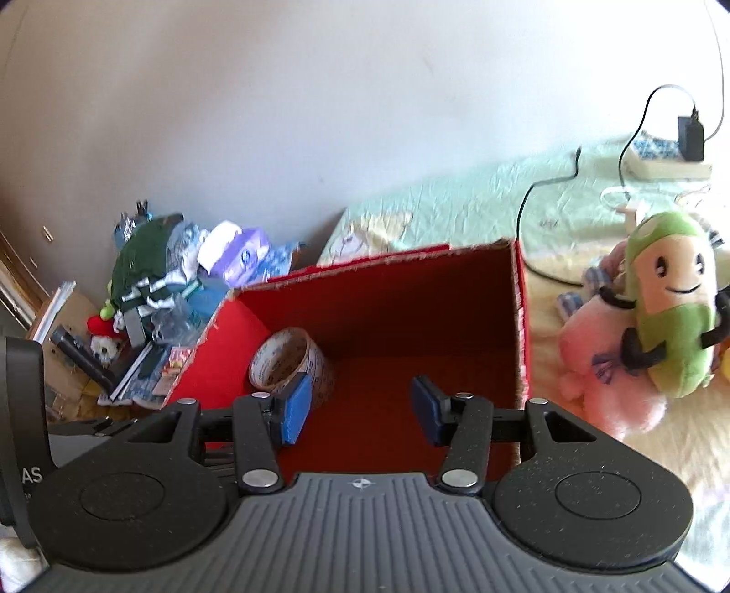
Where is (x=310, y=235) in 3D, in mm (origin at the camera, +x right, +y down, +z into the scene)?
(-129, -150, 824)

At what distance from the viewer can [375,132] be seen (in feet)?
1.991

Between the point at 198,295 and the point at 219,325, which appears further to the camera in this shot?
the point at 198,295

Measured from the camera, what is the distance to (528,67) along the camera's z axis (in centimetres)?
44.2

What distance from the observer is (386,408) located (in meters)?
0.329

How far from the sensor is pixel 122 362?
2.374ft

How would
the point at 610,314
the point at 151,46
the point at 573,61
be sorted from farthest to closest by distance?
the point at 151,46
the point at 573,61
the point at 610,314

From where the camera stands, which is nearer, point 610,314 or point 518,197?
point 610,314

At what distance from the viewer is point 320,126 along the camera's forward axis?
62.0cm

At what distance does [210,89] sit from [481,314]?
0.705 metres

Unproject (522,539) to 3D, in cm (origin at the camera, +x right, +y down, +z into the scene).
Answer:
(2.5, 3.8, 3.9)

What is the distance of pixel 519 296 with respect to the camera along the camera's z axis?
188 mm

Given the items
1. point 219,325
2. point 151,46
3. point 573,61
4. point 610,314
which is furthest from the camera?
point 151,46

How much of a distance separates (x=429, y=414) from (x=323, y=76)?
2.092 ft

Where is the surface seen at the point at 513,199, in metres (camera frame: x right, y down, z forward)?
(0.240, -0.157, 0.495)

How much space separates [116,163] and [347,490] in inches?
43.87

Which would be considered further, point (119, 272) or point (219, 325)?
point (119, 272)

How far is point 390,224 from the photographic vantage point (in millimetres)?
593

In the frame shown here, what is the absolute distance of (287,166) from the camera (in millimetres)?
702

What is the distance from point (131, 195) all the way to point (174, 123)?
0.342m

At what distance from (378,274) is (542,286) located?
201mm

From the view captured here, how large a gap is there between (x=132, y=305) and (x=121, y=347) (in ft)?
0.917

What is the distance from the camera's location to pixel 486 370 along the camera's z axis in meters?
0.309
